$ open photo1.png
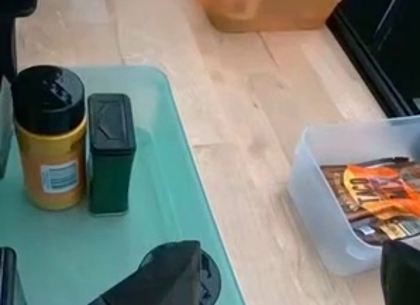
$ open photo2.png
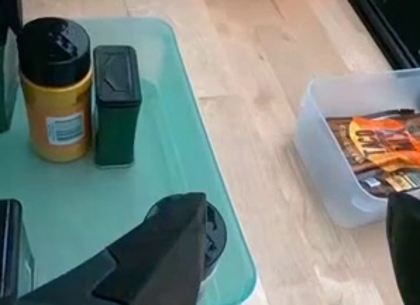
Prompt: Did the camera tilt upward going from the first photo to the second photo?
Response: No.

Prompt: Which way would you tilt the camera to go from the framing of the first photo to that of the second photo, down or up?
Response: Down.

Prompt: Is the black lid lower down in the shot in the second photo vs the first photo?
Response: No.

